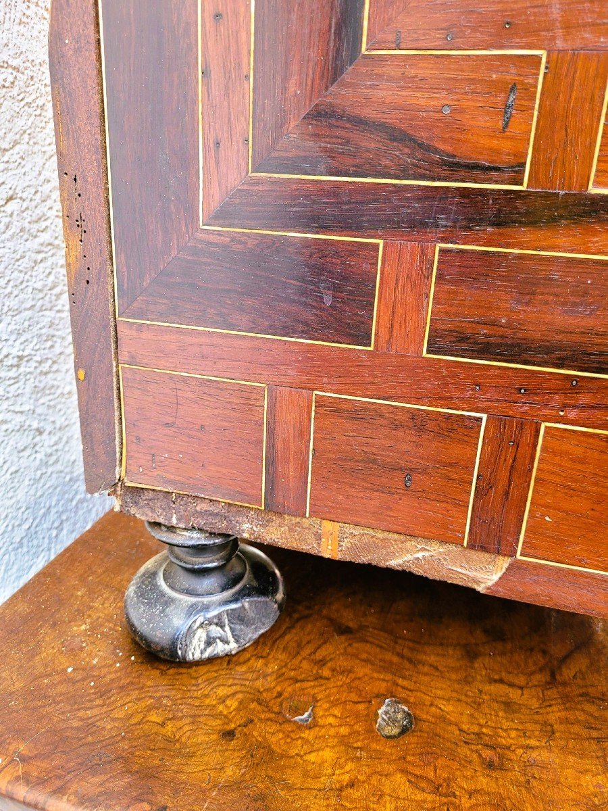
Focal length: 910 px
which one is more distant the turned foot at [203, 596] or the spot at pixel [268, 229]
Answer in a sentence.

Out of the turned foot at [203, 596] and the spot at pixel [268, 229], the one further from the camera is the turned foot at [203, 596].

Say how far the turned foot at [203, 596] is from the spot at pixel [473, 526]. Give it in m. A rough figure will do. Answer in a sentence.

The direct distance between the turned foot at [203, 596] and the spot at pixel [473, 526] works out to 0.10 m.

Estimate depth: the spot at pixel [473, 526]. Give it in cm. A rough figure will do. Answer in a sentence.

Relative to the camera, the spot at pixel [473, 526] sits at a depth of 27 cm.

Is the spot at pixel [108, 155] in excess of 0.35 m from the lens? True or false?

false

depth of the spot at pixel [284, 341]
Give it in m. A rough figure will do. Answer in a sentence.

The spot at pixel [284, 341] is at a depth of 0.27 m.

